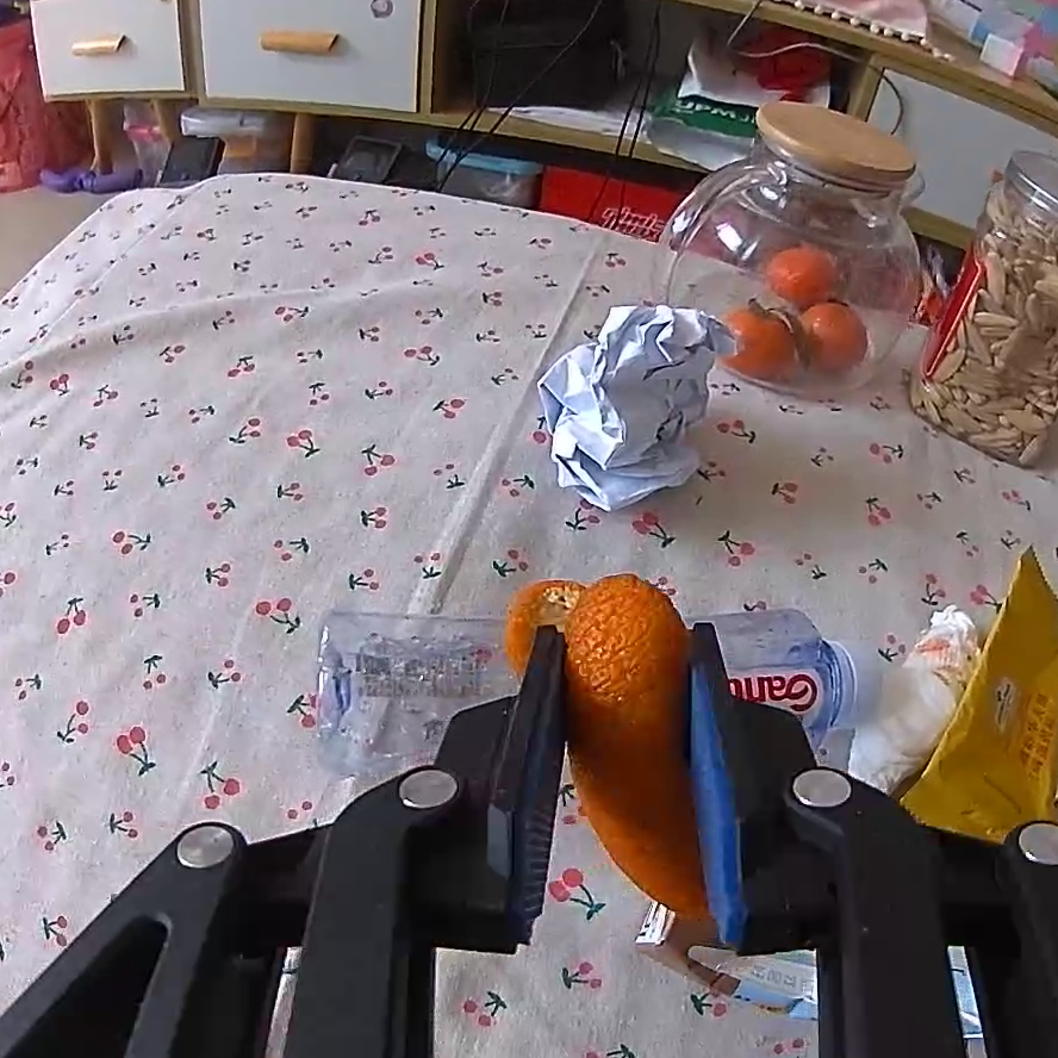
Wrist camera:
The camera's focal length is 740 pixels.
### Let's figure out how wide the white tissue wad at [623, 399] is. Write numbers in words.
Seven centimetres

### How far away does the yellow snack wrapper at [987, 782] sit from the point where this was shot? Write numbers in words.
Twenty-two centimetres

